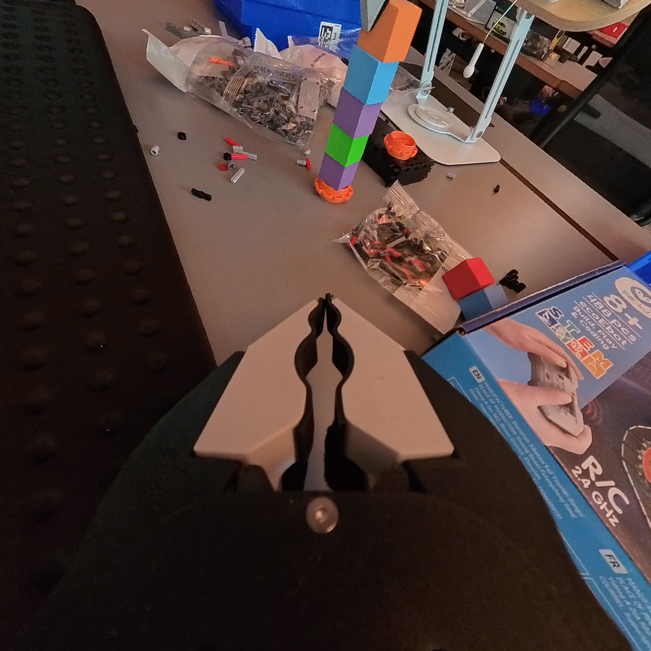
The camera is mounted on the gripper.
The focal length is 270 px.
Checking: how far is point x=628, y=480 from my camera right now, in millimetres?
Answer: Depth: 127 mm.
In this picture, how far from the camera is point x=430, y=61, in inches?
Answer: It's 17.3 in away.
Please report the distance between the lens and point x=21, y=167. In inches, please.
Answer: Somewhere near 7.1 in.
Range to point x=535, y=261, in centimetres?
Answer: I'd estimate 31.6 cm.
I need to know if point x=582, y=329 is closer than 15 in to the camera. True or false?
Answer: True
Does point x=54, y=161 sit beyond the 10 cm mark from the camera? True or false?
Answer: True
